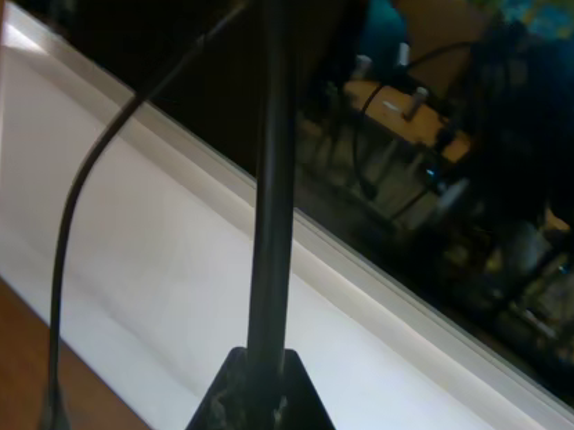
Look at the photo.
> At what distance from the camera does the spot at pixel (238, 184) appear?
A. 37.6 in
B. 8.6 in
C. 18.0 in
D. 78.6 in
C
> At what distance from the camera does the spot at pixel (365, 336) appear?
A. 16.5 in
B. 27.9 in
A
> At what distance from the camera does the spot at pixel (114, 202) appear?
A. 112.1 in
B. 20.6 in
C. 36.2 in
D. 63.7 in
B
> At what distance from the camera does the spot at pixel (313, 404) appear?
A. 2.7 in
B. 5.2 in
A
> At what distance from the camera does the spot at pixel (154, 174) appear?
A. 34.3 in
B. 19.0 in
B
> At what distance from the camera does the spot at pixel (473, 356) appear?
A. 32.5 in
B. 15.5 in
B
